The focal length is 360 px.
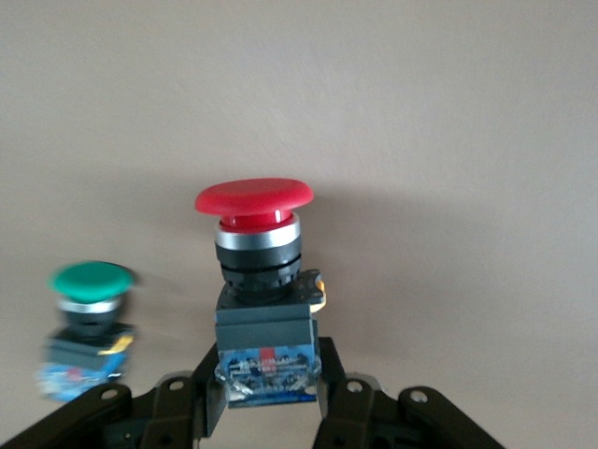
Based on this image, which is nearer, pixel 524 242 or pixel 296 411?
pixel 524 242

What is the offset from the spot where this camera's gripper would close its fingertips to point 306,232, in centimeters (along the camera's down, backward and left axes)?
(-5.6, -5.1, -1.4)

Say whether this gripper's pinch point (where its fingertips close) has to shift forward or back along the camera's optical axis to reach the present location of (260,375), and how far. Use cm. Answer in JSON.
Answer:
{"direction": "back", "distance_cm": 3.6}

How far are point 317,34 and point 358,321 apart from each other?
0.550 ft

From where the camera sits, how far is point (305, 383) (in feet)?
0.424

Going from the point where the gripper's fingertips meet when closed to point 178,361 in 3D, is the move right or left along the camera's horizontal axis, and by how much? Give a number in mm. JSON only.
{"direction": "left", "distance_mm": 68}

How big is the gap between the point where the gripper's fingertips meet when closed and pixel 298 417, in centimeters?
9.9

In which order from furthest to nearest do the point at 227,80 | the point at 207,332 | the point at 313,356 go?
the point at 207,332
the point at 227,80
the point at 313,356

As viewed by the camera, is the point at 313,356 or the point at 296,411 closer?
the point at 313,356

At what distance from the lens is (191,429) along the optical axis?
0.091 m

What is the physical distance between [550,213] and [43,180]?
30.0 cm

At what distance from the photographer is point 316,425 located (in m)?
0.238

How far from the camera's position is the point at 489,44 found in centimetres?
19.4

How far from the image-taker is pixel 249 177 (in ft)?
0.689

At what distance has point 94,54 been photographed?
0.657 feet

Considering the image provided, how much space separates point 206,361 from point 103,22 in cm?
18.9

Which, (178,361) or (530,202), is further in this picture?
(178,361)

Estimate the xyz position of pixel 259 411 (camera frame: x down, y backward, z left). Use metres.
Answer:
(0.122, -0.237, 0.028)

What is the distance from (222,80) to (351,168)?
3.44 inches

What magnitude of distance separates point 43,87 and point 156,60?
0.222 feet

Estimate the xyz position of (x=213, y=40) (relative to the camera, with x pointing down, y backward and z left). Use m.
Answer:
(-0.102, -0.197, 0.048)

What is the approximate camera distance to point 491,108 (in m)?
0.199

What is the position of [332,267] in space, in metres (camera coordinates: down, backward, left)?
(0.025, -0.218, -0.019)

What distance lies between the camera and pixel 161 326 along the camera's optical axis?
228 millimetres

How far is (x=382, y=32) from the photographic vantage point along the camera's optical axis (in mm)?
194

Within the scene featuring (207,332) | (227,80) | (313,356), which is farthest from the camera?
(207,332)

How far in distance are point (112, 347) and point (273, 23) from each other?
203 millimetres
